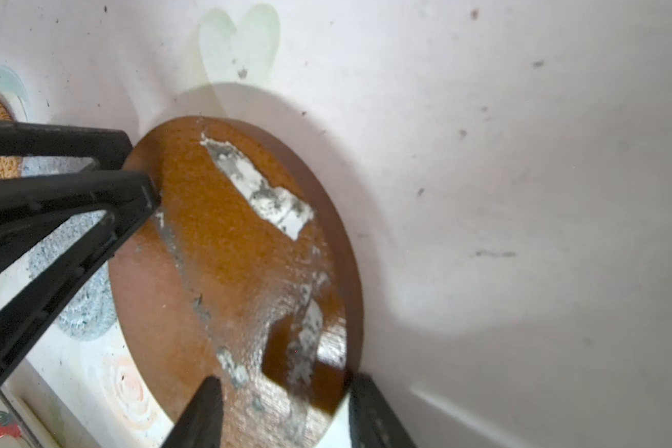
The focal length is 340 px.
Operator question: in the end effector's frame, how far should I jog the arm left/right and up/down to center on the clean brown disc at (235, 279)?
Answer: 13 millimetres to the left, then 22 millimetres up
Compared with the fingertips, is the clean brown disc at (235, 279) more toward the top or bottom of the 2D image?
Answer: top
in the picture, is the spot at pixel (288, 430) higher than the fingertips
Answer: no
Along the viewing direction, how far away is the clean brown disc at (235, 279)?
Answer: roughly 102 millimetres
